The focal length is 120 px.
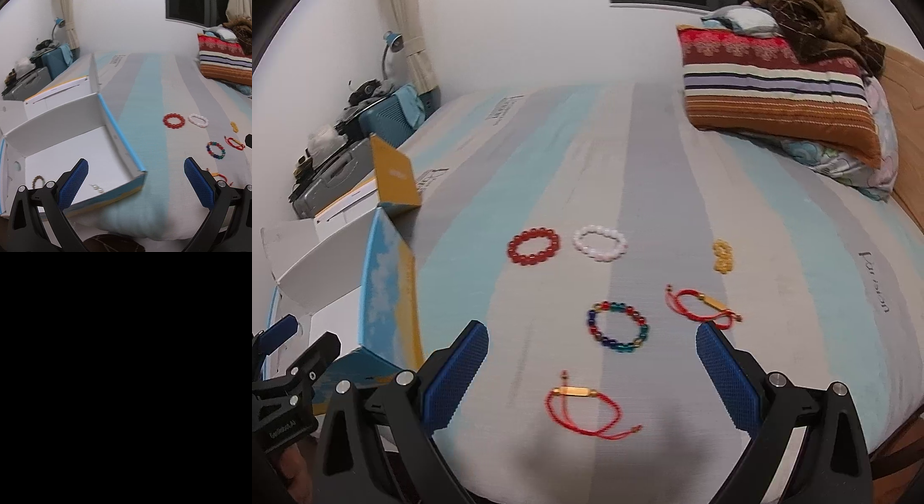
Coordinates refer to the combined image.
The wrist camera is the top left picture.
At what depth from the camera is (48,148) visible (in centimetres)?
32.8

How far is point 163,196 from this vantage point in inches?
8.60

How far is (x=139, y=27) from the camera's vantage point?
2.887ft

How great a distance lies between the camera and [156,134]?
342mm

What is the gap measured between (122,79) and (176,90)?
0.322 meters

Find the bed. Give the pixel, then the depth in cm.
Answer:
(150, 108), 43.4 cm

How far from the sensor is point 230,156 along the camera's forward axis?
252mm

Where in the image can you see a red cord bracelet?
(235,143)

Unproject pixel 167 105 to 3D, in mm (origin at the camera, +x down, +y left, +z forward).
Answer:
(-81, -164, 445)

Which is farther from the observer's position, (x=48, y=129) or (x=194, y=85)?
(x=194, y=85)

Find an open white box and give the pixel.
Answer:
[115,139]

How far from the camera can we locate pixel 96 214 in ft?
0.658

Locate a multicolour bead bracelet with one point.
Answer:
(215,150)

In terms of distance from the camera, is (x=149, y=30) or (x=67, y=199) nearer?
(x=67, y=199)

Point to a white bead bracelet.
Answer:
[198,120]

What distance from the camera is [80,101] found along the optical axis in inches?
11.38

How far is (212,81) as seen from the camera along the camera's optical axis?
2.171ft

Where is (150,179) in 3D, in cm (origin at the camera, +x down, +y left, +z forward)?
(12.4, -5.6, 24.9)

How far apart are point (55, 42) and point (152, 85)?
1.090 m

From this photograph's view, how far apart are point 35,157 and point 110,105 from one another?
34.3cm

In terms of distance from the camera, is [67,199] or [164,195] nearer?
[67,199]

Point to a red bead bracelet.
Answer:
[174,120]

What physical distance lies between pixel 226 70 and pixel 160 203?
926mm
